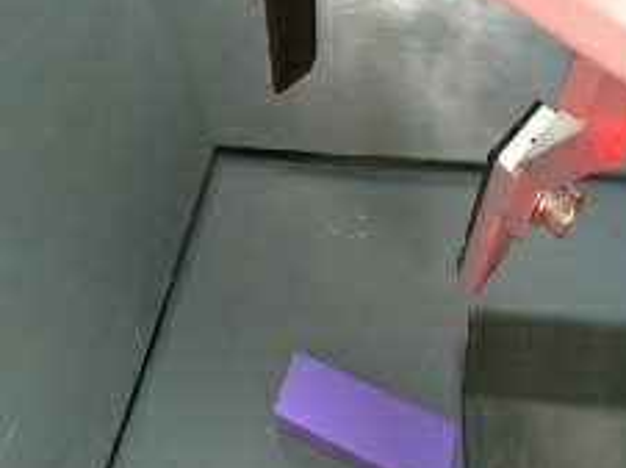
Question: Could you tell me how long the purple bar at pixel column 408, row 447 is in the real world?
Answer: Approx. 9.9 cm.

